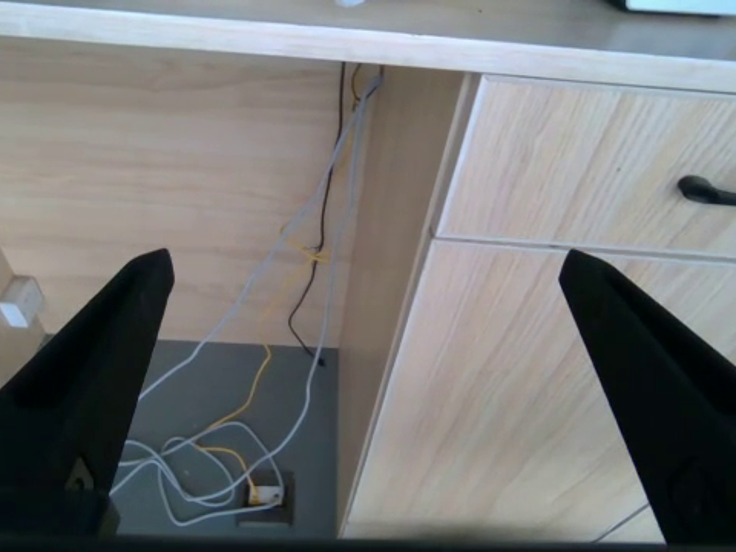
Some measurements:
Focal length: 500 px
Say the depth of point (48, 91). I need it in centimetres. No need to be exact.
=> 89 cm
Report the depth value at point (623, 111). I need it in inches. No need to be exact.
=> 12 in
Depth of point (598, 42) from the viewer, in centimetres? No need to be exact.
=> 29 cm
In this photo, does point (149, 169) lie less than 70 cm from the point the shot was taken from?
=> no
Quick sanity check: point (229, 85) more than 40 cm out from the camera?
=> yes
